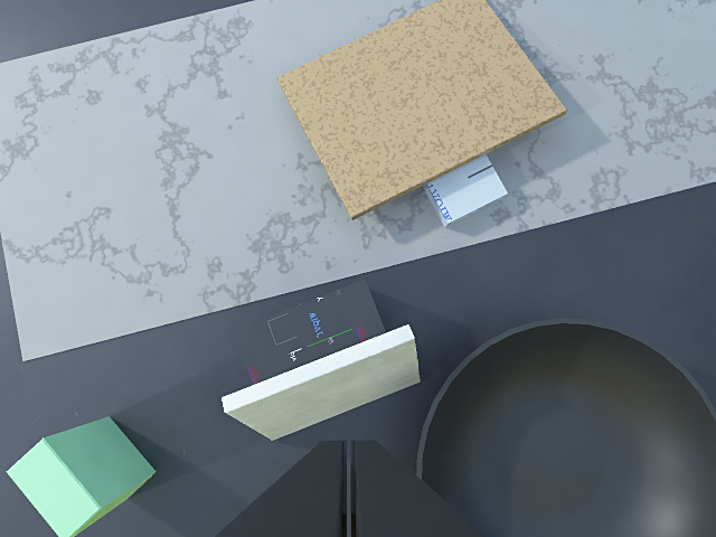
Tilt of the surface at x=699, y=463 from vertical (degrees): 31 degrees
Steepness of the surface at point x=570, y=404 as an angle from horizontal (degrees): 4 degrees
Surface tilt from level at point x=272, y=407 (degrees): 68 degrees
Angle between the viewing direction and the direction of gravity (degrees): 7 degrees
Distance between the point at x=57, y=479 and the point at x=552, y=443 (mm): 278 millimetres
